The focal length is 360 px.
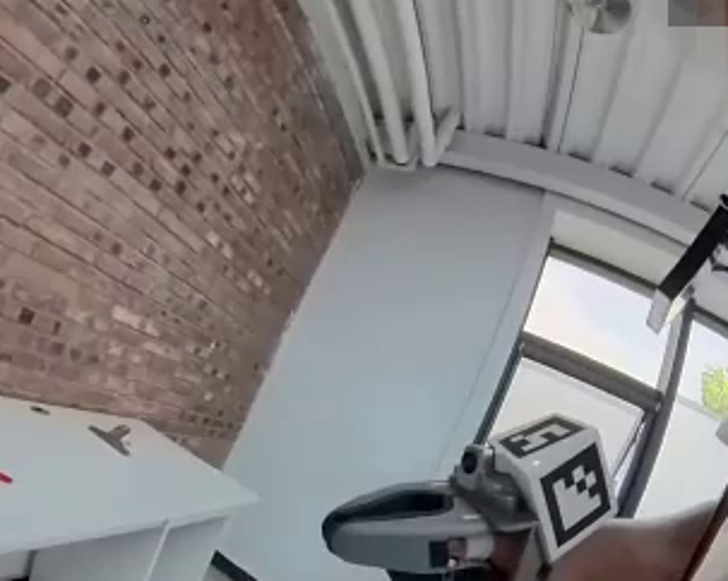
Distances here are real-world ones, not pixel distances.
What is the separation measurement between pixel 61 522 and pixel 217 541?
68.3 centimetres

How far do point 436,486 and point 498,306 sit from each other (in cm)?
183.6

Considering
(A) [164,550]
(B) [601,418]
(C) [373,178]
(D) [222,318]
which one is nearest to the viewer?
(A) [164,550]

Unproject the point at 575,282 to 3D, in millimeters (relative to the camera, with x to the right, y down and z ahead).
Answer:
(1334, -112, 2271)

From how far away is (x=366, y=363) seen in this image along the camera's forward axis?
1.940 meters

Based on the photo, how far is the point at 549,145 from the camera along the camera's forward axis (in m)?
2.144

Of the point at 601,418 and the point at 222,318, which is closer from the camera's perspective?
the point at 222,318

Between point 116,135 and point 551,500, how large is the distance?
1.256 meters

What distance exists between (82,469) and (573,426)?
884 millimetres

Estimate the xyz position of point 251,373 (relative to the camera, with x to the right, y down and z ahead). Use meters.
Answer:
(-0.609, 0.431, 1.863)

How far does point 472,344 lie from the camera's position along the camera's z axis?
6.190 feet

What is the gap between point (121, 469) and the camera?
68.2 centimetres

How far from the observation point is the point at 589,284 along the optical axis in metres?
2.250

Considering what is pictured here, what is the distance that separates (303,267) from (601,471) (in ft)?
6.510

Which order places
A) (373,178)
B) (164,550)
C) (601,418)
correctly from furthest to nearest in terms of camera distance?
(373,178)
(601,418)
(164,550)

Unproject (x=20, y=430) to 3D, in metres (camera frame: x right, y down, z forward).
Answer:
(-0.795, 0.268, 0.569)

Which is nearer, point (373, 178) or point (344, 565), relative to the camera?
point (344, 565)

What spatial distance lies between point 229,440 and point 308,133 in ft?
5.518

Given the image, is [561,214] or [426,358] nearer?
[426,358]

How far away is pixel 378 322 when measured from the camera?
203.1 cm

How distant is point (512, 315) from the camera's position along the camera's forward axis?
192.0 cm

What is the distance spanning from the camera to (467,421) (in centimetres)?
171.7

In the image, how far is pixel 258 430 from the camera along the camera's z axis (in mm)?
1869
